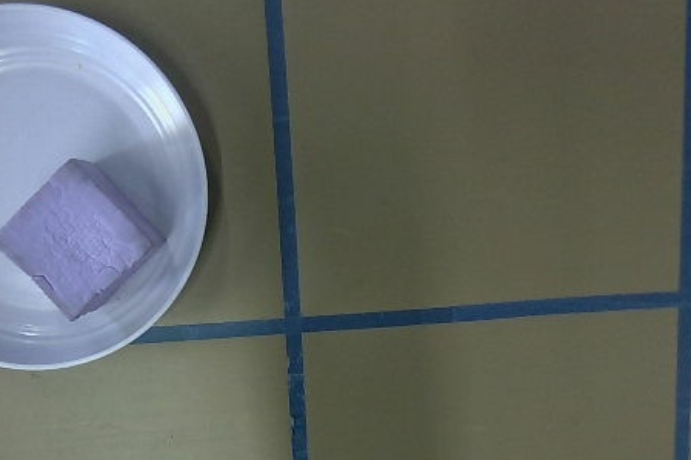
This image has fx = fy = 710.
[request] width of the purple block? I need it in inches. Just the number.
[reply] 2.4
